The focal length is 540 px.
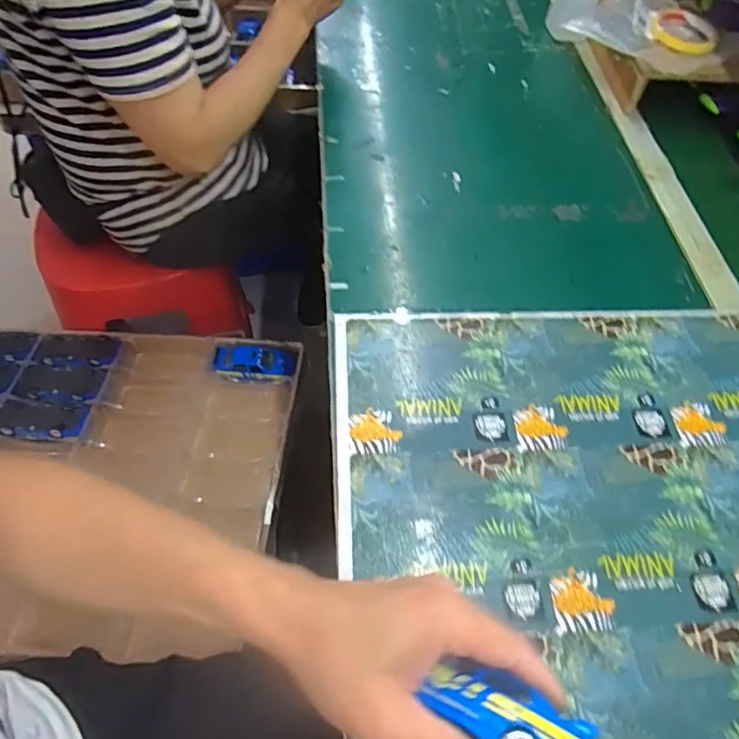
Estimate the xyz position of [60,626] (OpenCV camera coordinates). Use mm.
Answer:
(-388, 322, 689)

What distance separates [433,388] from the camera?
0.487 m

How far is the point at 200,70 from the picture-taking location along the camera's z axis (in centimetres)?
67.5

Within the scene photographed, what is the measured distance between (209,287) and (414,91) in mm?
448

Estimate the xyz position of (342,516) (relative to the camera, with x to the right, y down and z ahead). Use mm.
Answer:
(-21, 114, 423)

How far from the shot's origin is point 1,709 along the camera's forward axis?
0.452 meters

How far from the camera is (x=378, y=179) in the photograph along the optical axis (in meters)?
0.646

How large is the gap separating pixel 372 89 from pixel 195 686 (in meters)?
0.746

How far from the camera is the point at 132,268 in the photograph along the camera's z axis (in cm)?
90.0

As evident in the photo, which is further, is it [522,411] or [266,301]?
[266,301]

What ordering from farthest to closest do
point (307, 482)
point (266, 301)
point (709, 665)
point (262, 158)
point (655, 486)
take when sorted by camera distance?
point (266, 301) > point (307, 482) > point (262, 158) > point (655, 486) > point (709, 665)

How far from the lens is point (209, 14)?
648 mm

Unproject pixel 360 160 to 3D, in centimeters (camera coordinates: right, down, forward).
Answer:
(-1.1, -25.7, 66.7)

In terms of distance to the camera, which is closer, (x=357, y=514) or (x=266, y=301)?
(x=357, y=514)

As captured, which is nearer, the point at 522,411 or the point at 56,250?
the point at 522,411

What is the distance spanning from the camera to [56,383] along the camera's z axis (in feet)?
2.842

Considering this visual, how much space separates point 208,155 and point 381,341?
371 millimetres

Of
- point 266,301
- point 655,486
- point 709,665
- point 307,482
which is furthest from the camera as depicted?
point 266,301

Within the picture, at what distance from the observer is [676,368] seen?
51.4 centimetres

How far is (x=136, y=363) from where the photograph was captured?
93.3 centimetres

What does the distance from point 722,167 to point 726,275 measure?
0.767ft

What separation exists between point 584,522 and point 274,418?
0.514 metres

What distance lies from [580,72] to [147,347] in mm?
798
